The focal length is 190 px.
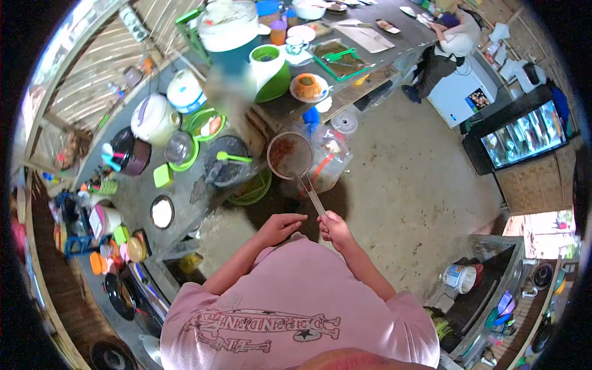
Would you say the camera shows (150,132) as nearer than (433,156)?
Yes

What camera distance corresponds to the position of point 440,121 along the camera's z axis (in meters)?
1.814

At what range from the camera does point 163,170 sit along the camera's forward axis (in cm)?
85.3

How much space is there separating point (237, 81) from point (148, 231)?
38.33 inches

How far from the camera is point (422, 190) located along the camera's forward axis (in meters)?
1.722

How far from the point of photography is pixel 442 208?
170.9 cm

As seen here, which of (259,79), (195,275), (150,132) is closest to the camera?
(259,79)

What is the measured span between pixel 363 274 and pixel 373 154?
4.741ft

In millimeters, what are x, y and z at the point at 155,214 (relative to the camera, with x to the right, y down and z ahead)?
(-824, 129, 855)

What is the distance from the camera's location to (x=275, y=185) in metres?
1.555

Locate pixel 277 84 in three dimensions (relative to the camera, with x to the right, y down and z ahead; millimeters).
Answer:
(-78, -399, 617)

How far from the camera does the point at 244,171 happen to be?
0.906m

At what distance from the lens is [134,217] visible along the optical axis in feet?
2.787

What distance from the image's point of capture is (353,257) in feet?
1.651

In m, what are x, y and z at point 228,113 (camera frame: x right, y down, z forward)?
(-0.391, -0.439, 0.940)

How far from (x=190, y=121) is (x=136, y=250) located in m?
0.827

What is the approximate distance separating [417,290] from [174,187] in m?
2.359

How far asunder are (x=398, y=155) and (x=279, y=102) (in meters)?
1.512

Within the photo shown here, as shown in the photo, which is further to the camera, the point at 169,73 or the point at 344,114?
the point at 344,114

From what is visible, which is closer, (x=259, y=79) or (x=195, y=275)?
(x=259, y=79)

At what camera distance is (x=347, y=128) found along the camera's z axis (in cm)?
142.7

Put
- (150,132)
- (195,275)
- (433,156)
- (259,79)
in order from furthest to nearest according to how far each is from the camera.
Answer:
(433,156) → (195,275) → (150,132) → (259,79)

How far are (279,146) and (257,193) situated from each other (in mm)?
777
